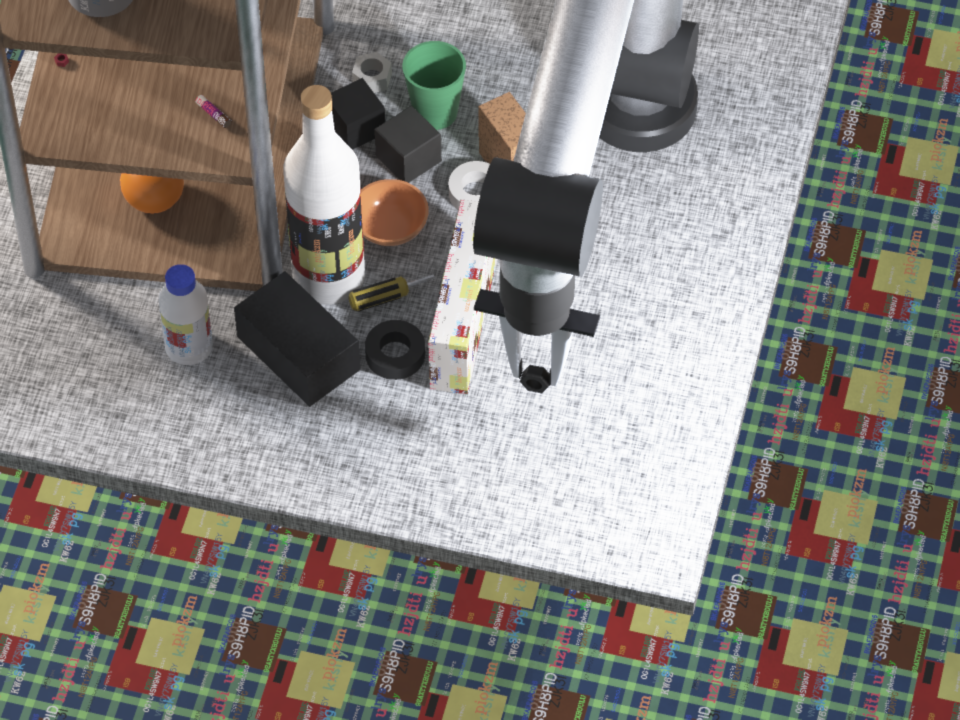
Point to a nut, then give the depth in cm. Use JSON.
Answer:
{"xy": [535, 379], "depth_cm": 357.5}

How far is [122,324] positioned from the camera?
3.79 metres

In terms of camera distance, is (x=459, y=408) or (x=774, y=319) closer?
(x=459, y=408)

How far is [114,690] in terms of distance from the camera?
4579mm

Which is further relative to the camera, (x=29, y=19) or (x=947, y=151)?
(x=947, y=151)

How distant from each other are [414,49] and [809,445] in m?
1.11

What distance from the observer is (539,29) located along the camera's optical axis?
4010 millimetres

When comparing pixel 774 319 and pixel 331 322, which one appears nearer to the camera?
pixel 331 322

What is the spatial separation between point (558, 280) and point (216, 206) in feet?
1.90

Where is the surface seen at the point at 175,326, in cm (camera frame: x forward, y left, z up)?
(371.0, 30.9, 3.4)

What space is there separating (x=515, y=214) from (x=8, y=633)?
1.51 meters

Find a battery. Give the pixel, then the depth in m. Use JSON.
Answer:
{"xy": [213, 111], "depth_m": 3.686}

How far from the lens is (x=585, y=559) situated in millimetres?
3634

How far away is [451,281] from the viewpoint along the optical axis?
3.71 m

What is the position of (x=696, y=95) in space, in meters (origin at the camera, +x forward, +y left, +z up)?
(3.917, -0.232, 0.283)

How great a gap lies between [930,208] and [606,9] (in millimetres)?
1666

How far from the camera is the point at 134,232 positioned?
3.84 m

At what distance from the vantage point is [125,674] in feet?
15.06

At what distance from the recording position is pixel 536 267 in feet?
11.11
